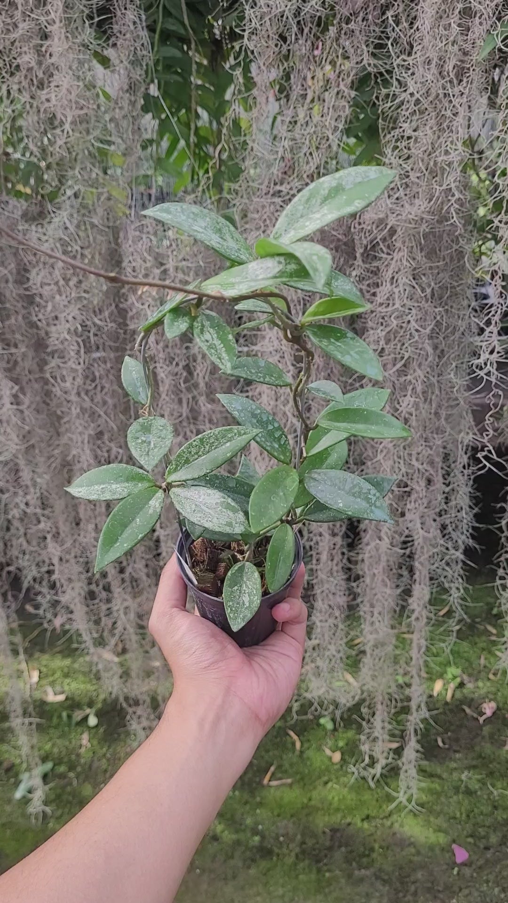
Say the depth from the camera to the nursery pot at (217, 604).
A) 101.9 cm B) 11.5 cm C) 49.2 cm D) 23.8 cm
C
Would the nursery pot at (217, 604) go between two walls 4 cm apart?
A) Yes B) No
B
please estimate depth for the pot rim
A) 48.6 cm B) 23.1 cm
A
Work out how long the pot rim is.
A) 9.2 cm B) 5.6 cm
A
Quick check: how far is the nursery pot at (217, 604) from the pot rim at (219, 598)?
0.9 cm
